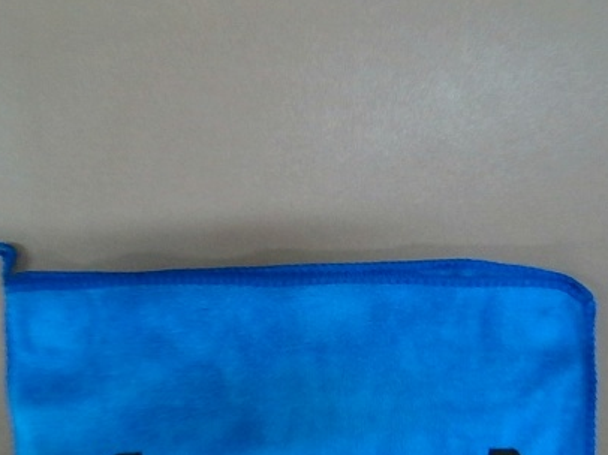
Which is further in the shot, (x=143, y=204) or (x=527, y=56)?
(x=143, y=204)

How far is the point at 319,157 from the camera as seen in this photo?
0.883 feet

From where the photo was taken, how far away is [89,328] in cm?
27.5

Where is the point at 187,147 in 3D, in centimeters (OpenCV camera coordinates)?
(-5.3, -3.7, 27.4)

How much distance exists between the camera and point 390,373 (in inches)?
10.48

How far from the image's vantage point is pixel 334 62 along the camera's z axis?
265 millimetres

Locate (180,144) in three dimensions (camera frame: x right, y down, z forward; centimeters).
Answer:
(-5.6, -3.8, 27.5)

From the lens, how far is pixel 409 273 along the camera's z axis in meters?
0.264

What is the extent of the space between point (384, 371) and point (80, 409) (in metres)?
0.144

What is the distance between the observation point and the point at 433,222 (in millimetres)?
266

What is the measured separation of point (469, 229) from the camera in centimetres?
26.5

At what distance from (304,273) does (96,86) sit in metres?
0.128

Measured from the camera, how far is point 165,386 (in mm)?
275

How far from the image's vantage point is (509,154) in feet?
0.854

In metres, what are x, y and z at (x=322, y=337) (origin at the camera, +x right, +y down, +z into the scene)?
(0.009, 0.051, 0.268)

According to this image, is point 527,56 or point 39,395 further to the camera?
point 39,395

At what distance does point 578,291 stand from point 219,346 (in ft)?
0.551

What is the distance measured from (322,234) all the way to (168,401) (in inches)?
4.22

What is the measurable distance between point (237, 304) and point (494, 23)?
0.568 ft

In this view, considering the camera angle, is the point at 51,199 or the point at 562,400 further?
the point at 51,199

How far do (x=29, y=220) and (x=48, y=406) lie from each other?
88 millimetres
